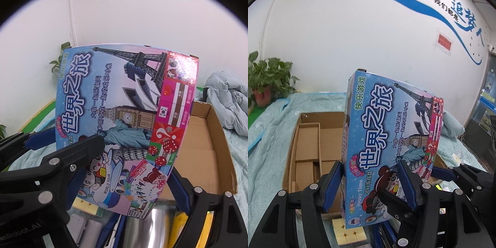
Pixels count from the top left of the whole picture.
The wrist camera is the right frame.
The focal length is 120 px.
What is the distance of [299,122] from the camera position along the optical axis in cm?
39.3

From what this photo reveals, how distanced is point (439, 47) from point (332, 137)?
1.421 metres

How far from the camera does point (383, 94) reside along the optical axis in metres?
0.101

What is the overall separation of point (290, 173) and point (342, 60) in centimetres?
83.6

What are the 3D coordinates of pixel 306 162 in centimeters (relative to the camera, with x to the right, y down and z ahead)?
(-19.8, 11.2, 30.0)

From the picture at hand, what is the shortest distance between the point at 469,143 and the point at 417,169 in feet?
9.787

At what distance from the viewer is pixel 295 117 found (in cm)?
55.4

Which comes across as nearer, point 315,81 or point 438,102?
point 438,102

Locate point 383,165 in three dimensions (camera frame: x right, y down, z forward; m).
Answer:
(0.011, 0.040, 0.110)

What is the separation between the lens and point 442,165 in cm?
36.5

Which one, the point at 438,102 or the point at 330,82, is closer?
the point at 438,102

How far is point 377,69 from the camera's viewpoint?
932 mm

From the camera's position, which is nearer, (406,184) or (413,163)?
(406,184)

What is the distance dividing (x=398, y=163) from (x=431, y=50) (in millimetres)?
1340

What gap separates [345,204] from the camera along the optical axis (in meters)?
0.100

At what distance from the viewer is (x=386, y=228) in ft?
0.626

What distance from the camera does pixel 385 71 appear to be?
3.138 feet
